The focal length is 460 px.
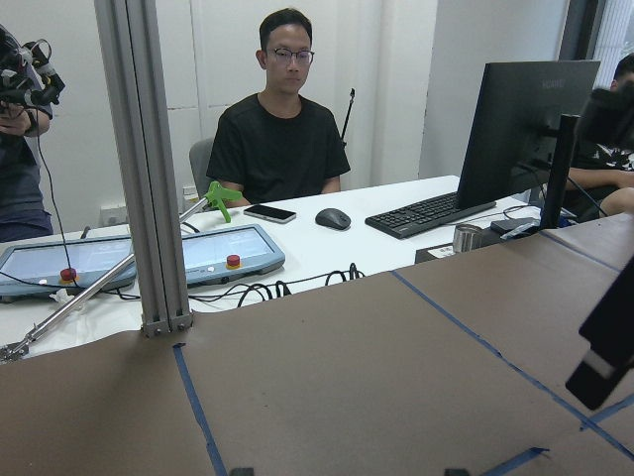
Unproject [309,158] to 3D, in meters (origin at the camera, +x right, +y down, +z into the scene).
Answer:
(-0.022, -0.230, 1.286)

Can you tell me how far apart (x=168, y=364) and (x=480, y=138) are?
24.65 inches

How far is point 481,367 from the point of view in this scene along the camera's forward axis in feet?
1.83

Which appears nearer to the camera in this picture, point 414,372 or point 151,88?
point 151,88

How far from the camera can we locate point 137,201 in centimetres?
53.9

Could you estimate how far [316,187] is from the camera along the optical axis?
1339 mm

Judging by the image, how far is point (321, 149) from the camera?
1309 millimetres

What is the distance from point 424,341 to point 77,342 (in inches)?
18.72

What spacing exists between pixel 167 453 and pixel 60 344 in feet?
0.94

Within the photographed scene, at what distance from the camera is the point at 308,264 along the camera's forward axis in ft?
3.07

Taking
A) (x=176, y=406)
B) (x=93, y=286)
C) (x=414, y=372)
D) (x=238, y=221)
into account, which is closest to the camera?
(x=176, y=406)

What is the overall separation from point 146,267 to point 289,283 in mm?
328

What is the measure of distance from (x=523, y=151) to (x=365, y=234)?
366 millimetres

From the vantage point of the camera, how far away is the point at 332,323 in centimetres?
62.2

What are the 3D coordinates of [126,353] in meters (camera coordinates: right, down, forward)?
(-0.232, 0.137, 0.559)

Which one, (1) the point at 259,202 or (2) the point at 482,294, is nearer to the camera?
(2) the point at 482,294

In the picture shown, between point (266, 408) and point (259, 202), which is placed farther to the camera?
point (259, 202)

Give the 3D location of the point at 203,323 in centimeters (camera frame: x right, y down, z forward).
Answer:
(-15.2, 11.1, 61.5)

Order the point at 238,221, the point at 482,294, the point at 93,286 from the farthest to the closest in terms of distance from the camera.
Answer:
the point at 238,221 > the point at 93,286 > the point at 482,294

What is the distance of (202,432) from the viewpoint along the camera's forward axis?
46.3 centimetres

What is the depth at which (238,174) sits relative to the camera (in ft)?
4.09

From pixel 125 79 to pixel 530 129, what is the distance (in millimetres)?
727

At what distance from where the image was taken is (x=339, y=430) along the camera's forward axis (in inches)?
18.53
